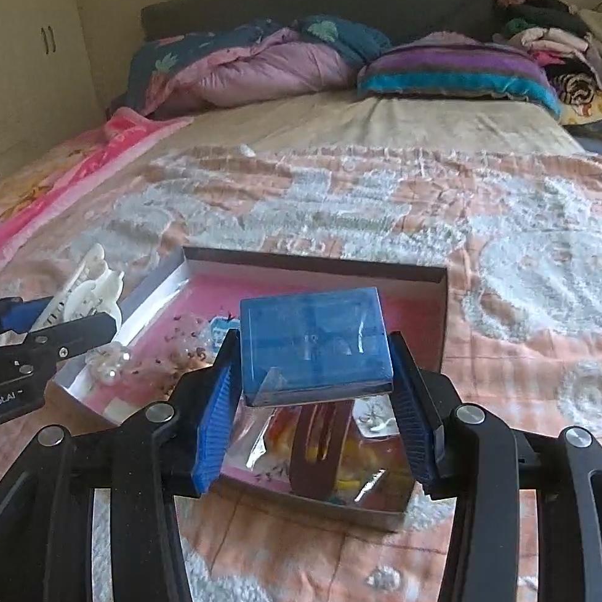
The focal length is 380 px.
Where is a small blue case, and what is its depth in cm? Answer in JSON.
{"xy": [309, 348], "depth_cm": 10.2}
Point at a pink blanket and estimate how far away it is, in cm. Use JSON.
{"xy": [4, 212], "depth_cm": 78.2}
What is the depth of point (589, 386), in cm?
22.4
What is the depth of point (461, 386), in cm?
26.0
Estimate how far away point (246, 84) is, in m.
1.235
